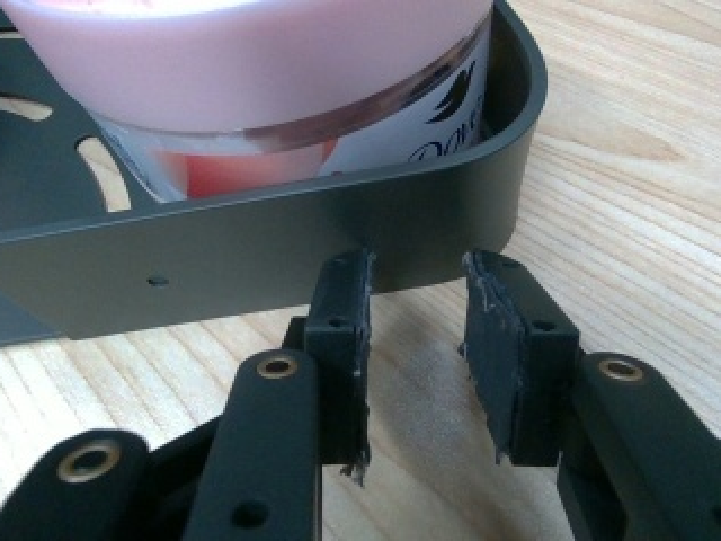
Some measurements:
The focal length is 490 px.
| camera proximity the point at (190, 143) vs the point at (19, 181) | The point at (190, 143). |
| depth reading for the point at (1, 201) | 15.5 centimeters. |
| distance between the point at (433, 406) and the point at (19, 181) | 14.8 centimeters. |
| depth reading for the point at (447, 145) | 10.1 centimeters. |
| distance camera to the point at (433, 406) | 10.5 centimeters. |
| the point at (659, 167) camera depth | 13.1 centimeters. |
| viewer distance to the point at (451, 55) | 8.5 centimeters. |
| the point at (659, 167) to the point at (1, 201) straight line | 19.6 centimeters. |
